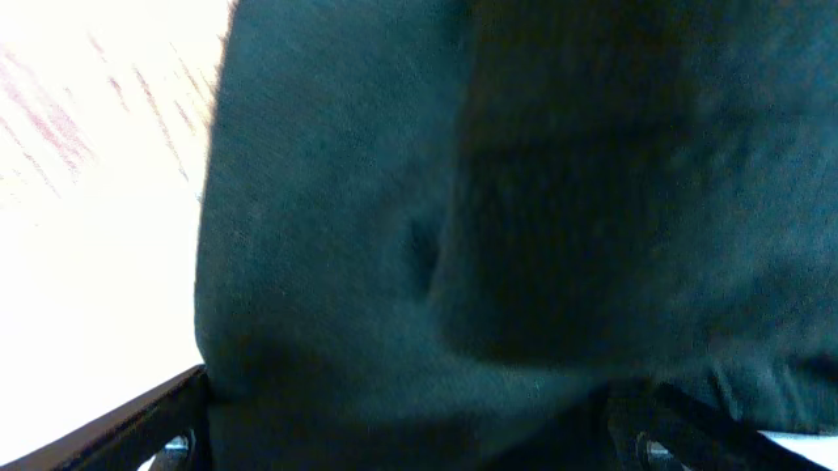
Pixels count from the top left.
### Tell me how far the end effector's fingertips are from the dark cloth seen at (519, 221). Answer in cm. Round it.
About 5 cm

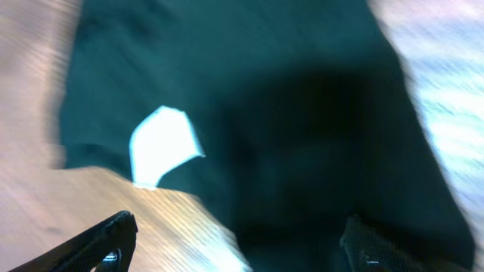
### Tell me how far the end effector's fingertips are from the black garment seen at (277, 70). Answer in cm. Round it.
About 9 cm

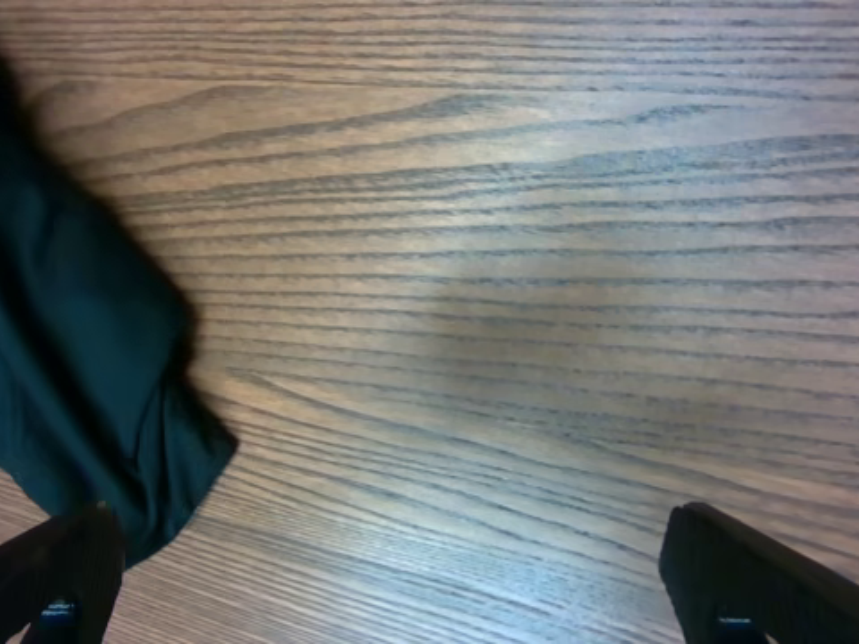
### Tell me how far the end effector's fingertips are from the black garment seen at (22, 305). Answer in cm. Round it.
About 22 cm

